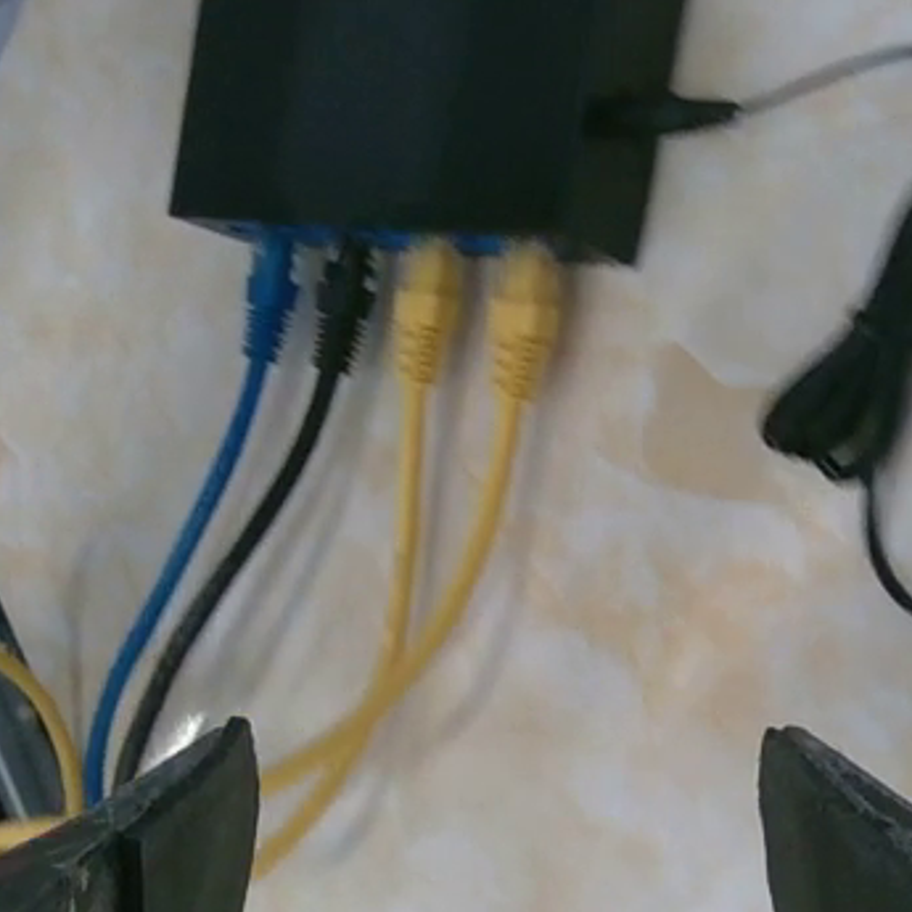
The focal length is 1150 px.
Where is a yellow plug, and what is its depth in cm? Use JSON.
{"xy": [524, 294], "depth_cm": 25.0}
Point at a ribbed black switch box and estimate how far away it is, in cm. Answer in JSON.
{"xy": [408, 70], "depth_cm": 25.6}
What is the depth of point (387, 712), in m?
0.294
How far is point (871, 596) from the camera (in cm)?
21.7
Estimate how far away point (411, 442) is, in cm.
27.6
